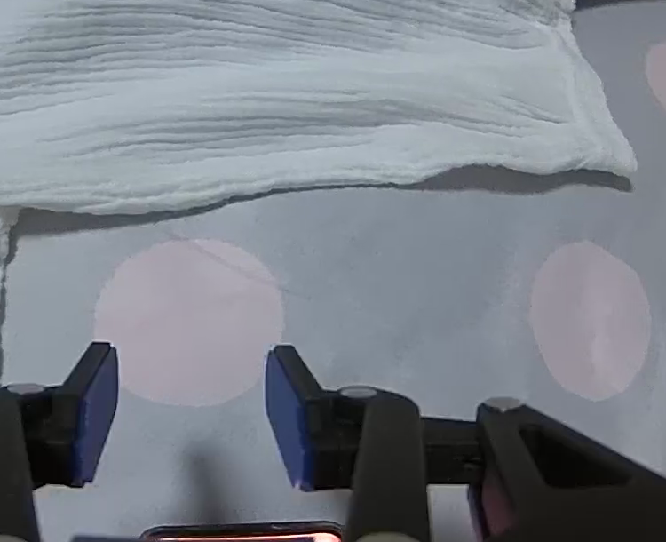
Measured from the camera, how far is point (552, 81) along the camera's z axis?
33.1 centimetres

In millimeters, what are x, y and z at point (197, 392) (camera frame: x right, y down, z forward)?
(-47, 44, 234)

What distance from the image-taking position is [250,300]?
0.834ft

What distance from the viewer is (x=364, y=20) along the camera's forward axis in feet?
1.028

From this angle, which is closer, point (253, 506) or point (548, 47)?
point (253, 506)

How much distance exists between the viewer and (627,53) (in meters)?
0.359

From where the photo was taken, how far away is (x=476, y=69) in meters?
0.330

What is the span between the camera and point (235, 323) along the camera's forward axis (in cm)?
24.8

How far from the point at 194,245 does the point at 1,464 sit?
19.3 centimetres

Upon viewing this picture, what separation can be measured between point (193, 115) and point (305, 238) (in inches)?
3.01

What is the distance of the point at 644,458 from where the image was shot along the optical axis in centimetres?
24.7

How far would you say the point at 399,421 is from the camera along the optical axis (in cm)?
9.5

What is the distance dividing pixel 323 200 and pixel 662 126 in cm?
20.3

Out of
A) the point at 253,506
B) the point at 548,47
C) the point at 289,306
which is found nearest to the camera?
the point at 253,506

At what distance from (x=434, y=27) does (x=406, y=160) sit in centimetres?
8.3

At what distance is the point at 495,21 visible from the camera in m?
0.332

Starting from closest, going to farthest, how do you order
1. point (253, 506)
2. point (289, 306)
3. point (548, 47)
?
point (253, 506)
point (289, 306)
point (548, 47)

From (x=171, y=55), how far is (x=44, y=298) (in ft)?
0.409

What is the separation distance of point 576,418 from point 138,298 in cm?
17.8

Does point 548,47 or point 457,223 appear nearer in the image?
point 457,223

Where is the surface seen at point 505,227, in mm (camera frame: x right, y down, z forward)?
(76, -18, 288)

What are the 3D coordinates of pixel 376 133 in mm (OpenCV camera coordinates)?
(21, -61, 300)

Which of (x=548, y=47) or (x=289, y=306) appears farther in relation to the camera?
(x=548, y=47)
